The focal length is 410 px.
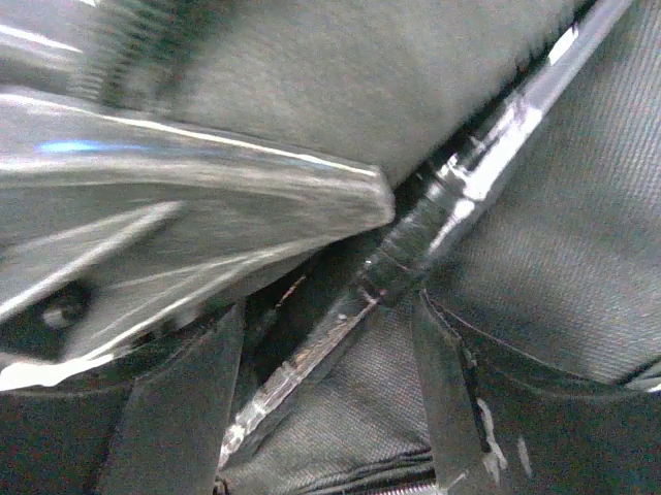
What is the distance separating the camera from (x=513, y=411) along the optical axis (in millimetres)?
65

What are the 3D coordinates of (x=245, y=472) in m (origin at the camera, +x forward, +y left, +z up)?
(0.189, 0.040, -0.104)

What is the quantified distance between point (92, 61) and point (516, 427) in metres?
0.083

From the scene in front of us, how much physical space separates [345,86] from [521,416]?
5.8 cm

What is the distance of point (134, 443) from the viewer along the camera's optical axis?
67mm

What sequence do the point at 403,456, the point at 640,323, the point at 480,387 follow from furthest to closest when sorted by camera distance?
the point at 403,456 → the point at 640,323 → the point at 480,387

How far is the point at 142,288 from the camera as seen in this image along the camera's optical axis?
0.282 ft

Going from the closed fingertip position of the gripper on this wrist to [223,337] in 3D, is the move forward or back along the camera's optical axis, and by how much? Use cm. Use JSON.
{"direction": "back", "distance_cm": 3.0}

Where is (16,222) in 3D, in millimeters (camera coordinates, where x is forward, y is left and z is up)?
(62, 49, 5)

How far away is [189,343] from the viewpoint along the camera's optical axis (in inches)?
3.77

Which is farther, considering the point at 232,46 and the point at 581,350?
the point at 581,350

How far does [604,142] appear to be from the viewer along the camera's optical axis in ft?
0.404

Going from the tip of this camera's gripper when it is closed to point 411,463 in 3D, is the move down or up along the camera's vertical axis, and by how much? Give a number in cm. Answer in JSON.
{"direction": "down", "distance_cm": 6.5}

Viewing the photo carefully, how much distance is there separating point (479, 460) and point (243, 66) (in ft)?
0.273

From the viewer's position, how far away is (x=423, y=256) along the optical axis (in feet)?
0.341

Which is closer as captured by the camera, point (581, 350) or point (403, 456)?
point (581, 350)

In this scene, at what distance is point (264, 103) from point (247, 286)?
0.050 meters

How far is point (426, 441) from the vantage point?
0.156 meters

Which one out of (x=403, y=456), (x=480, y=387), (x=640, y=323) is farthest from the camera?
(x=403, y=456)

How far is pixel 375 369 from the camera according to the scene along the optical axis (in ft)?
0.521

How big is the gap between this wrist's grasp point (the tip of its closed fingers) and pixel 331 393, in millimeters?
43

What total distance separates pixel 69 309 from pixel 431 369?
3.68 inches

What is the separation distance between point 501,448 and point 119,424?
0.063m

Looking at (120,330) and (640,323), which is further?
(640,323)

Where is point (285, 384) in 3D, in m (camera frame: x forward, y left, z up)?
(0.135, 0.015, -0.044)

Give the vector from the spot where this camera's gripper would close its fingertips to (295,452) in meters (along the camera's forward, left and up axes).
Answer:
(0.027, 0.014, -0.068)

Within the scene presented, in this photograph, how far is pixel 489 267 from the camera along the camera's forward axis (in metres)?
0.145
